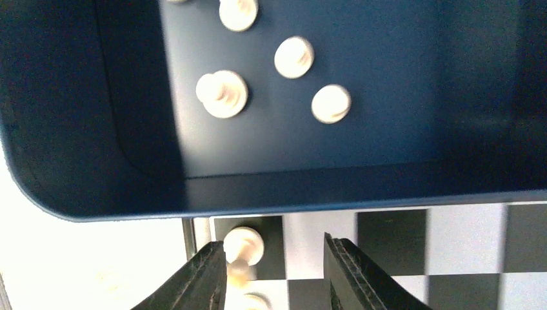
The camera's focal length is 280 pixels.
Operator: Does the dark blue tray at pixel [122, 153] appear on the right-hand side relative to the gripper?
Robot: nope
Operator: How deep is the dark blue tray relative to the fingertips, in the gripper's pointing direction? Round it.
Robot: 2 inches
